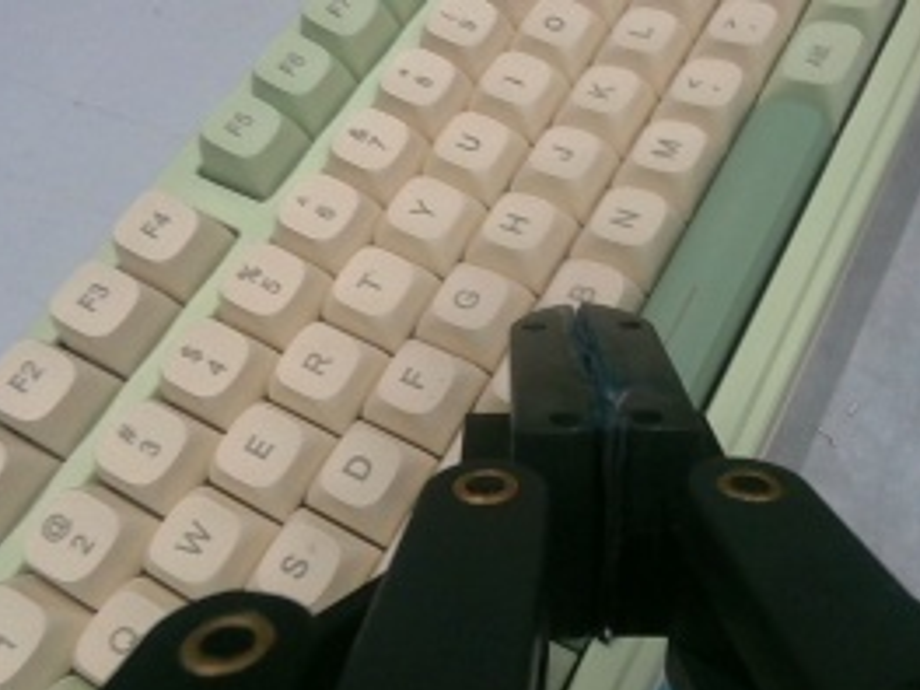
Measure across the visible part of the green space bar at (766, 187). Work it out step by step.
Actual span ≈ 1.7 cm
Edges: (723, 166), (801, 205)
Apparent span = √((801 - 723)² + (205 - 166)²) = 87 px
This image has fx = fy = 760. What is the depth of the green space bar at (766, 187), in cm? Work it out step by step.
Distance from the camera = focal length × actual span / apparent span = 760 × 1.7 / 87 = 14.9 cm
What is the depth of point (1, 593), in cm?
12.5
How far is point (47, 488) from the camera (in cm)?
13.9
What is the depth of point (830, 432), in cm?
15.3
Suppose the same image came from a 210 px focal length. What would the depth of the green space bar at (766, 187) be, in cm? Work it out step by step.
Distance from the camera = focal length × actual span / apparent span = 210 × 1.7 / 87 = 4.1 cm
